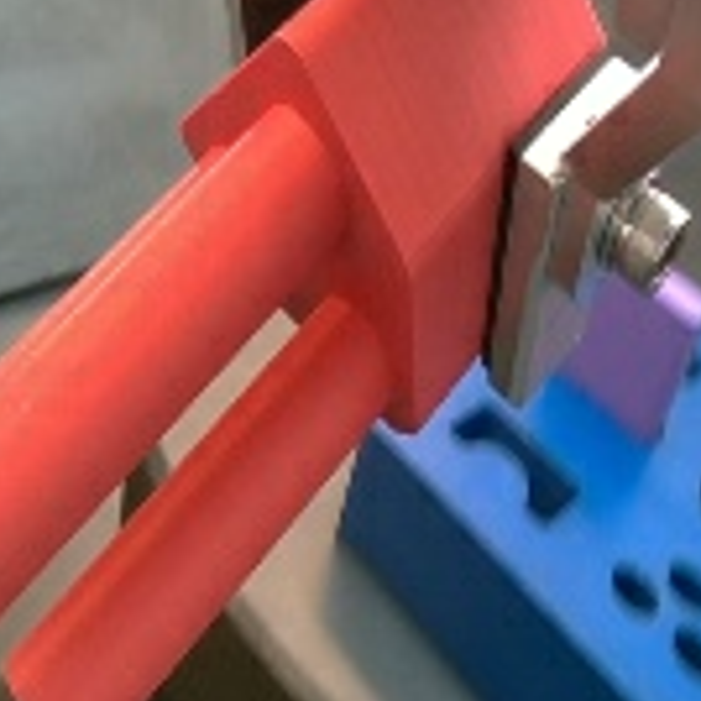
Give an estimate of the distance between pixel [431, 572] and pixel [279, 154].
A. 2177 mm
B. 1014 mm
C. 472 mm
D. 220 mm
D.

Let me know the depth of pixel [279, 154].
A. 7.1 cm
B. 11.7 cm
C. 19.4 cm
B.

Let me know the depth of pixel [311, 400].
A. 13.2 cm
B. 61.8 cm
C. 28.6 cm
A.

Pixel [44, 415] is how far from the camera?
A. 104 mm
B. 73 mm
A.

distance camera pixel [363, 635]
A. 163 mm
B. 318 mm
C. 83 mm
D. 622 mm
B.

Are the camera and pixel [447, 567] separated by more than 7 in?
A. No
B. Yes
B.

